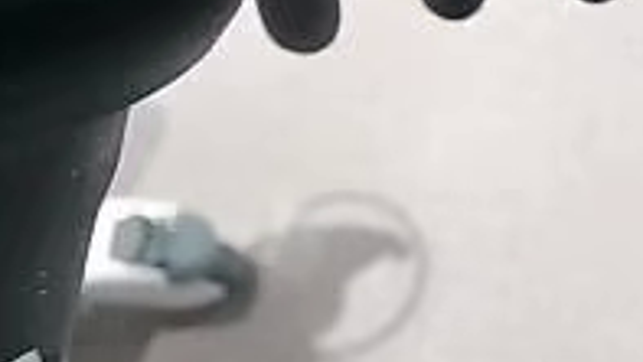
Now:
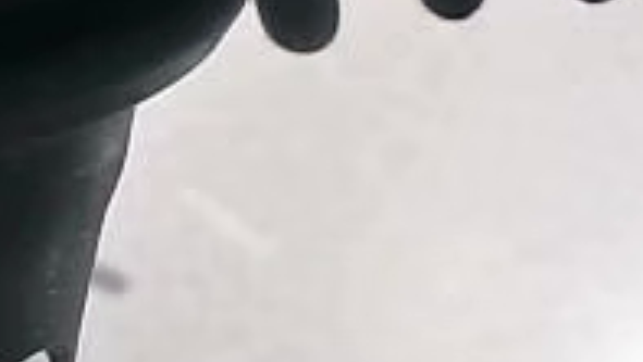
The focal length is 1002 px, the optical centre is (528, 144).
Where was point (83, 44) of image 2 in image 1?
on the gripper
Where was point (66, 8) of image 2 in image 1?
on the gripper
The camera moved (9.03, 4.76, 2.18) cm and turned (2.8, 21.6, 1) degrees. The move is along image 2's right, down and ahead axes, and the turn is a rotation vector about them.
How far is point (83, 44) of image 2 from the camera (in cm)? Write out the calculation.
In image 1: it moves with the camera, so can't triangulate
Estimated depth ≈ 6.3 cm
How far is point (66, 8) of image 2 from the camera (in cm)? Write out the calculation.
In image 1: it moves with the camera, so can't triangulate
Estimated depth ≈ 6.2 cm
